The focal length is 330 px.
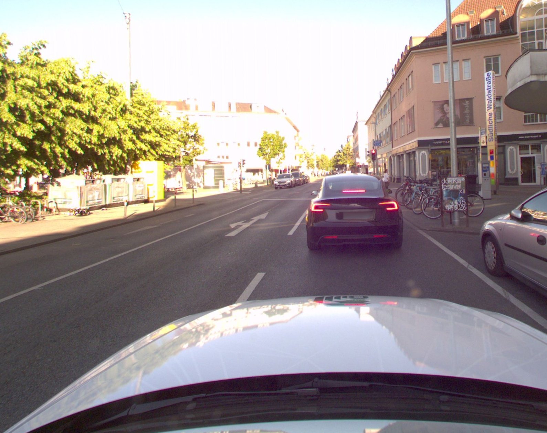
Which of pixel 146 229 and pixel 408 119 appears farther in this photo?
pixel 408 119

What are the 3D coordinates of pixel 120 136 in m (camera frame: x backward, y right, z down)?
(-18.67, -7.65, -4.19)

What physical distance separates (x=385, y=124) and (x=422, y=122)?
1783 centimetres

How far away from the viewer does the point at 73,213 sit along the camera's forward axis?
16.0m

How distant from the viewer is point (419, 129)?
974 inches

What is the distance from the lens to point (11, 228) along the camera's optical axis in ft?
42.1

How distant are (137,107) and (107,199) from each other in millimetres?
6442

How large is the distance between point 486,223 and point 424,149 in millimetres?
22766

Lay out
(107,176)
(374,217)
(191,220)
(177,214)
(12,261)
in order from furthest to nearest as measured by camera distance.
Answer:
(107,176) > (177,214) > (191,220) > (12,261) > (374,217)

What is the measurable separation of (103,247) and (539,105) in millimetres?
14558

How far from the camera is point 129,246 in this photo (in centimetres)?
844

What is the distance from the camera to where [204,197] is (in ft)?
85.8

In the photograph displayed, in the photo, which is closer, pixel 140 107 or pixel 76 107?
pixel 76 107

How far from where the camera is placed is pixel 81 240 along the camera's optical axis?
1036 centimetres

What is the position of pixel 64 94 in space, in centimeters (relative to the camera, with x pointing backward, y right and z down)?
(-1603, -891, -538)

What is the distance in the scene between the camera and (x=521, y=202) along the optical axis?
12.0 feet

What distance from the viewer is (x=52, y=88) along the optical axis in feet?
51.2

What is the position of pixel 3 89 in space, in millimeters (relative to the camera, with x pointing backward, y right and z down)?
(-13552, -9450, -4622)

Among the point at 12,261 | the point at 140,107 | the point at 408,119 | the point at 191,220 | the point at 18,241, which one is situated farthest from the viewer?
the point at 408,119

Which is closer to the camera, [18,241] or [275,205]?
[18,241]

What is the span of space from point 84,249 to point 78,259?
126 centimetres

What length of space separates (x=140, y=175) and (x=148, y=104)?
422cm

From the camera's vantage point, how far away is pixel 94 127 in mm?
17141
